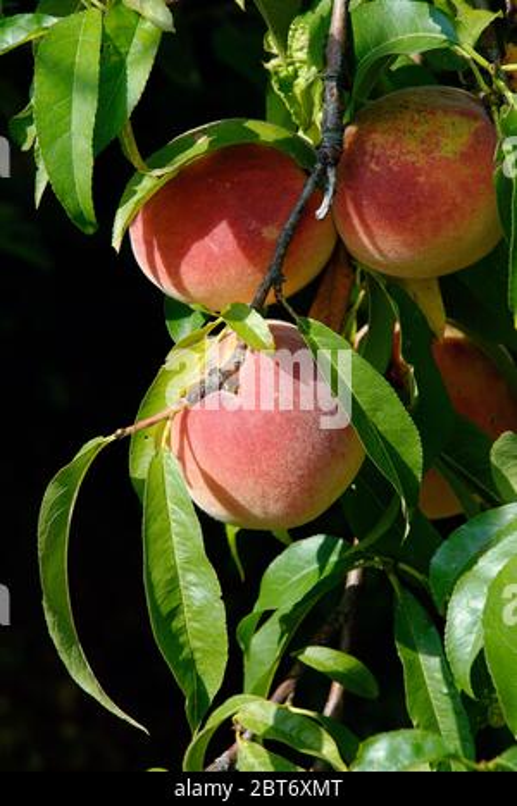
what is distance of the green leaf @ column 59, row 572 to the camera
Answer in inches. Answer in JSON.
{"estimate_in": 30.9}
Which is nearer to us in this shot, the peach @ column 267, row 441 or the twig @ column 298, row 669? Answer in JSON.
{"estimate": "peach"}
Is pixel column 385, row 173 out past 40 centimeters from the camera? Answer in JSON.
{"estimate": true}
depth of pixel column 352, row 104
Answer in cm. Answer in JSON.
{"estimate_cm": 82.4}
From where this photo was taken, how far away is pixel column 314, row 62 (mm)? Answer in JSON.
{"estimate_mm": 818}
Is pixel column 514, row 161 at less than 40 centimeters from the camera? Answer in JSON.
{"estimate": false}
